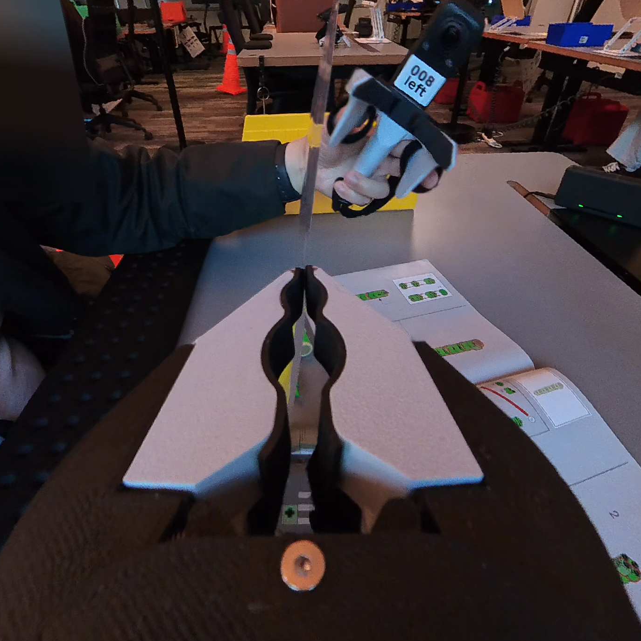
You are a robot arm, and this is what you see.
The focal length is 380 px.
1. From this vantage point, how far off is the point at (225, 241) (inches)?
20.5 inches
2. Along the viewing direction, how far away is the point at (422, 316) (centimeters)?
39.9 centimeters
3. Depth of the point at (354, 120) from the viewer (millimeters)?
296 millimeters
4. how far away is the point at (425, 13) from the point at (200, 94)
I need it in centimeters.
307.0 centimeters
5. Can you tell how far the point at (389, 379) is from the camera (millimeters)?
86 millimeters
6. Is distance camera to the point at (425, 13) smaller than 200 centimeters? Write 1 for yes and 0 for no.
0
